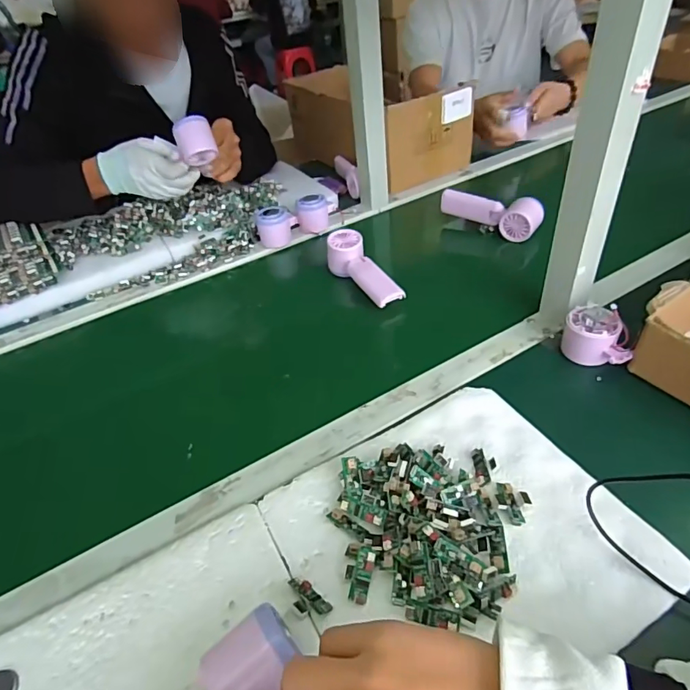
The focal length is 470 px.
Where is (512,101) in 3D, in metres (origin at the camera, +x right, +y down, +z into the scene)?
(0.351, -0.510, 0.994)

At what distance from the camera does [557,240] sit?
551mm

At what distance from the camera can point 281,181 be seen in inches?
37.42

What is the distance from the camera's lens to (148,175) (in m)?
0.725

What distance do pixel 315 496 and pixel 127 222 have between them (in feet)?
2.079

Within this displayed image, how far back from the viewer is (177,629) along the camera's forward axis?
0.363 meters

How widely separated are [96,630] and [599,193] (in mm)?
601

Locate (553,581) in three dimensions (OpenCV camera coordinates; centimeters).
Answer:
(16.1, 18.2, 36.5)

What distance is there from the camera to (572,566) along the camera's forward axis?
1.220 ft

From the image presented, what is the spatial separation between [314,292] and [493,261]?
1.131ft

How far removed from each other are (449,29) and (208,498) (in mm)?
1290

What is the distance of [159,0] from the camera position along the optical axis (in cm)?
78.8

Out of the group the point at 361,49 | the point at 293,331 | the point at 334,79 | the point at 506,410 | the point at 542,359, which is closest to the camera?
the point at 506,410

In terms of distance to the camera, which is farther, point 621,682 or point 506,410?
point 506,410

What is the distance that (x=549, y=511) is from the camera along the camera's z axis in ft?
1.337

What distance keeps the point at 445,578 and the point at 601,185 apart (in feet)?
1.322

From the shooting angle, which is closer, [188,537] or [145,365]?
[188,537]

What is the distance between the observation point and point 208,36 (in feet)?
3.151

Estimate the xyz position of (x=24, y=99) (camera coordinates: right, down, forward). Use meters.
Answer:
(-0.537, -0.412, 0.794)

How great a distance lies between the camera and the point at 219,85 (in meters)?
0.996

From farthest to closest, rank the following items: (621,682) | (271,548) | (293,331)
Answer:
(293,331) > (271,548) > (621,682)

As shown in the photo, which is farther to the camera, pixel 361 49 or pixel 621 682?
pixel 361 49

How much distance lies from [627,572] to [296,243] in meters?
0.679
